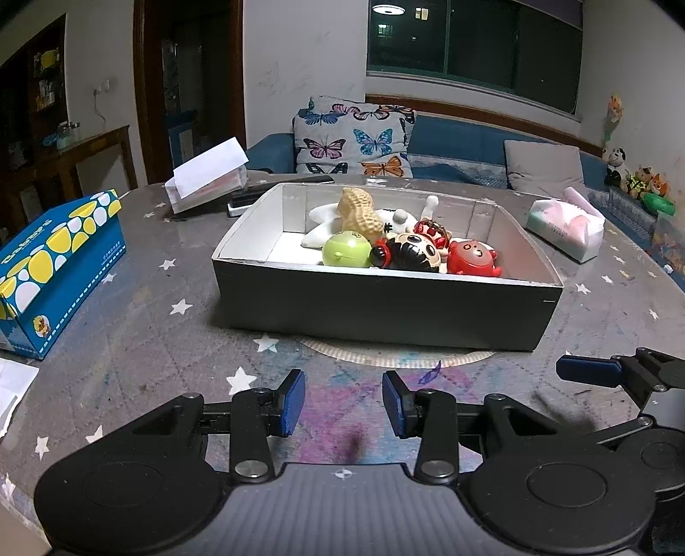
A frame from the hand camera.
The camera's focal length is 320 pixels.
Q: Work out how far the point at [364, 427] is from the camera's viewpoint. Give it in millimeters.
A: 191 millimeters from the camera.
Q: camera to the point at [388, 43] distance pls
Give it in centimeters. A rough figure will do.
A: I'd estimate 184 centimeters.
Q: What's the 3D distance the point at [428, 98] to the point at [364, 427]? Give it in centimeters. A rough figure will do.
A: My estimate is 243 centimeters.
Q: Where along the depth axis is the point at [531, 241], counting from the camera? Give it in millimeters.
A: It's 265 millimeters away.
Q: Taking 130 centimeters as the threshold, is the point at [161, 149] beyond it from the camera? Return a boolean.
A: True
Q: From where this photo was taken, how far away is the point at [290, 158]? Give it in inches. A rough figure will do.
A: About 57 inches from the camera.
